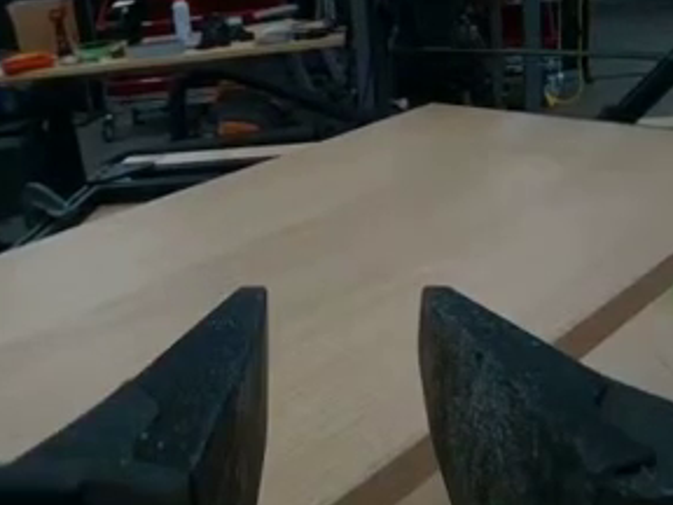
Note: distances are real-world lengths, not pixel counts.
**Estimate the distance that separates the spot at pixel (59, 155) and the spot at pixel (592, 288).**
around 3.288 metres

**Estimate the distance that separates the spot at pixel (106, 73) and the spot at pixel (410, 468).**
around 3.056 metres

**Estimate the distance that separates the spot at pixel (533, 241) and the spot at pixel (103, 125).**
around 4.047 metres

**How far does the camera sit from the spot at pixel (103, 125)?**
around 4.007 metres

